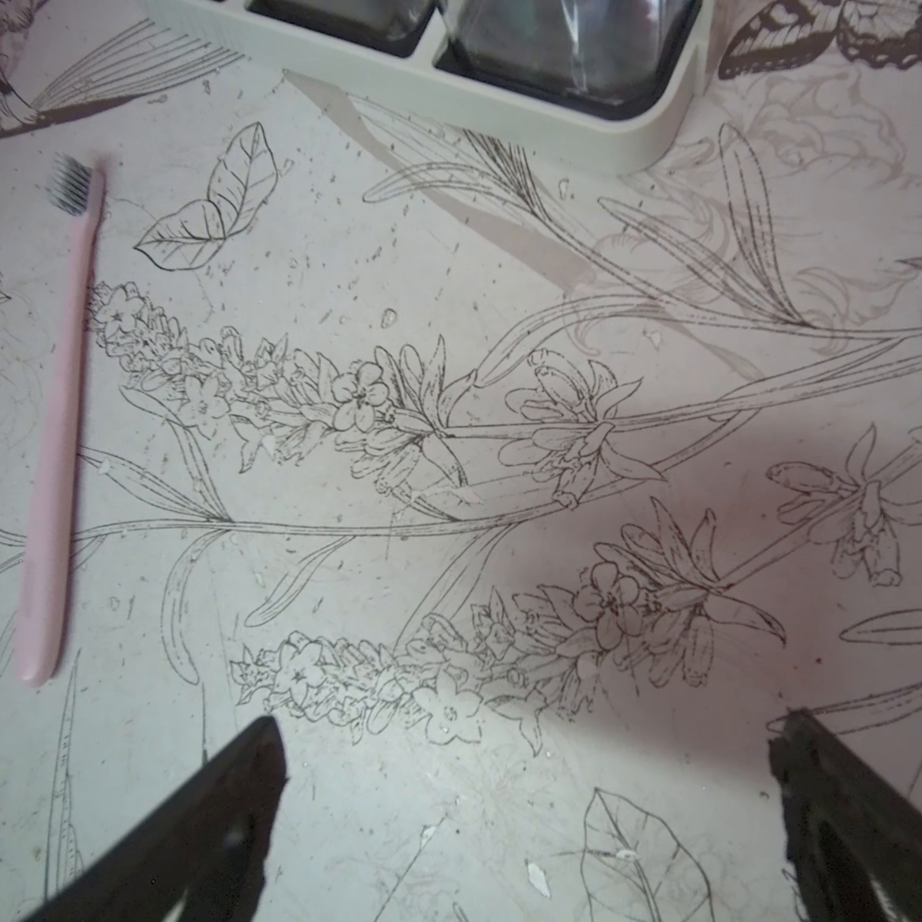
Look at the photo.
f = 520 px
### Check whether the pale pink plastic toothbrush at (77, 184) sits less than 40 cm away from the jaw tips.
Yes.

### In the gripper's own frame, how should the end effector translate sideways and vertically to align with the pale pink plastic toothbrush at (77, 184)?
Left 17.4 cm / up 8.5 cm.

